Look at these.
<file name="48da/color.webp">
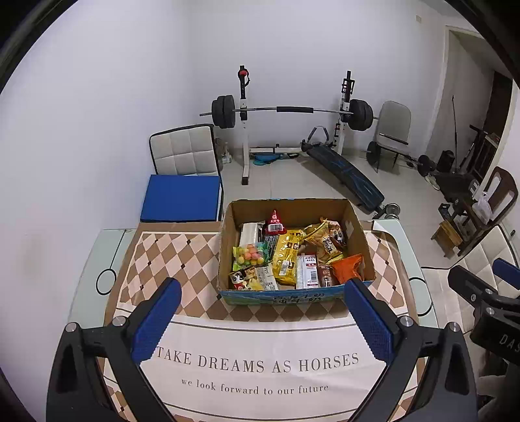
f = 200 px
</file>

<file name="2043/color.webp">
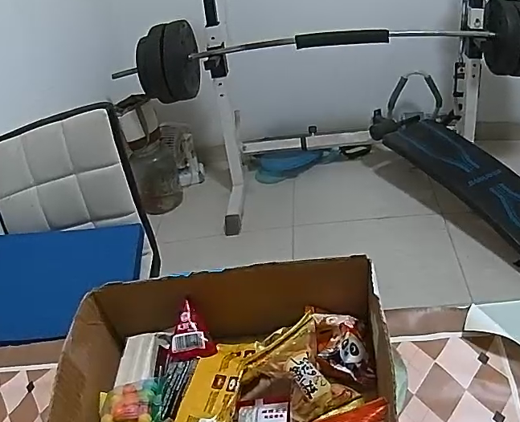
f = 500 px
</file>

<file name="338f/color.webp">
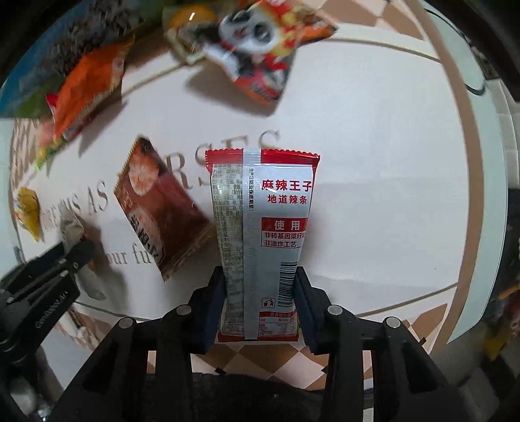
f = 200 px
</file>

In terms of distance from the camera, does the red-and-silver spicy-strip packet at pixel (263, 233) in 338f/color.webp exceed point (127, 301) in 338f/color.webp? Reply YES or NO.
NO

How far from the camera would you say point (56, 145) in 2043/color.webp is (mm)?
1147

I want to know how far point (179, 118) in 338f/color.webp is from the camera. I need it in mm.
174

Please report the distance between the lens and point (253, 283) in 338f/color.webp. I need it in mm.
114

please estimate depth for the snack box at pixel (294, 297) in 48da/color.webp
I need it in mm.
393

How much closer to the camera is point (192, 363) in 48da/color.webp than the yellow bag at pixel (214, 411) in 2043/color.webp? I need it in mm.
133

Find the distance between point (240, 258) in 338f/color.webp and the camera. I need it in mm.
109

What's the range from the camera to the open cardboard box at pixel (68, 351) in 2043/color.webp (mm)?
500

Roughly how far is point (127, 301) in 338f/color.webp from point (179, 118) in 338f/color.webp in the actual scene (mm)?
258

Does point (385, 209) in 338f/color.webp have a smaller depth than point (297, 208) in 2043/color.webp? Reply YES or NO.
YES

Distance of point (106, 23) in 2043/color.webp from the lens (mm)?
1969

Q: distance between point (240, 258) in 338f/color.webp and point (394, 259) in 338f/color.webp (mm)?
180

